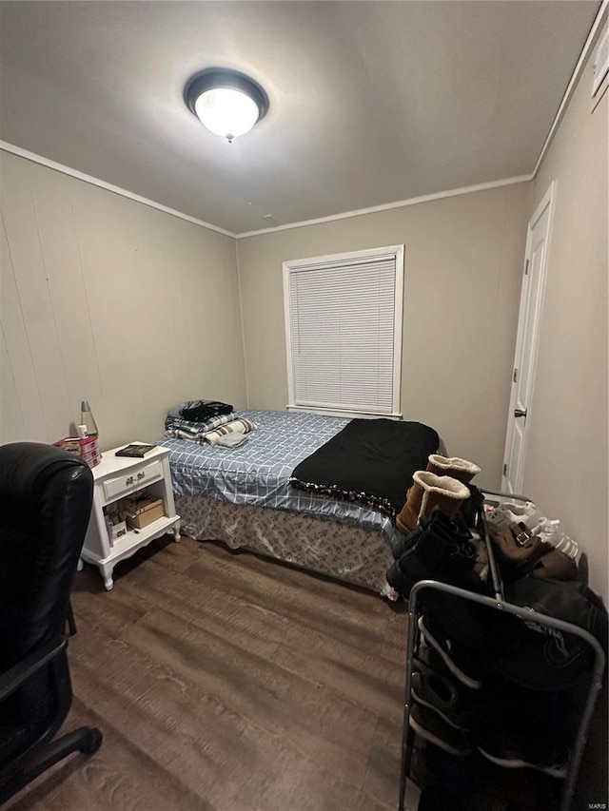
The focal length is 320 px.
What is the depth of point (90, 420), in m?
2.169
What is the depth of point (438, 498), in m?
1.127
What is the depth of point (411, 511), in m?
1.266
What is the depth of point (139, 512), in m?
2.172
